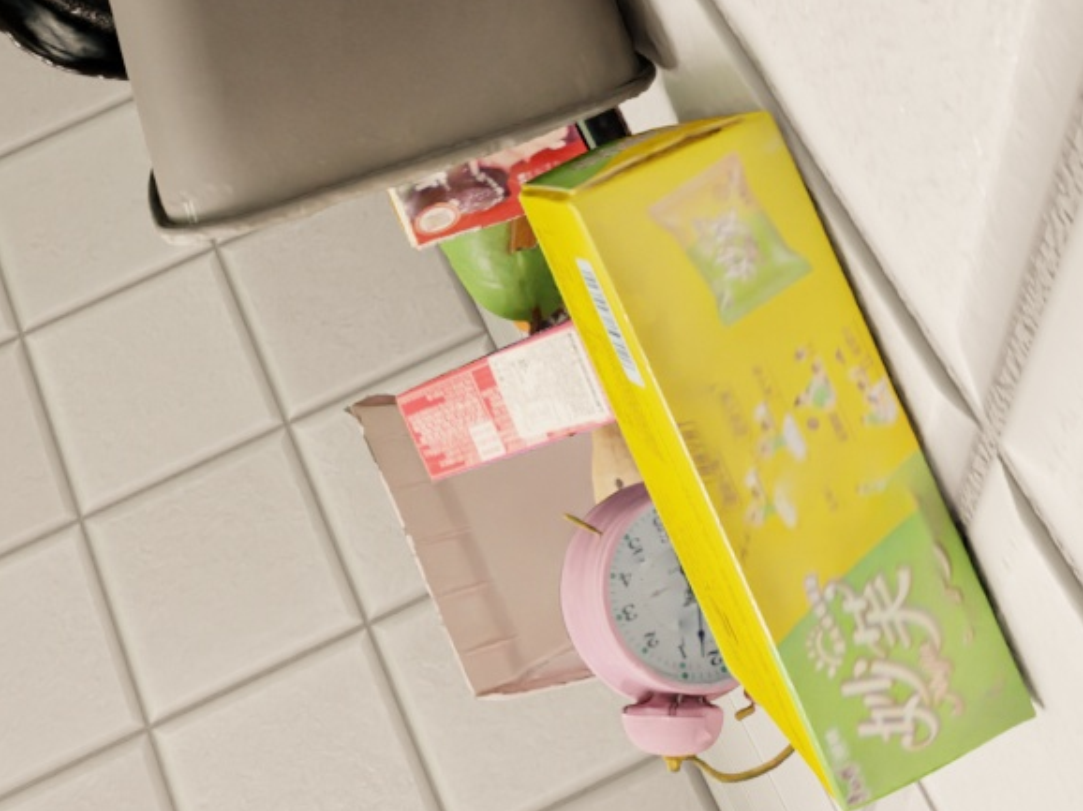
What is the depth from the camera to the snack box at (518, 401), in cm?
91.8
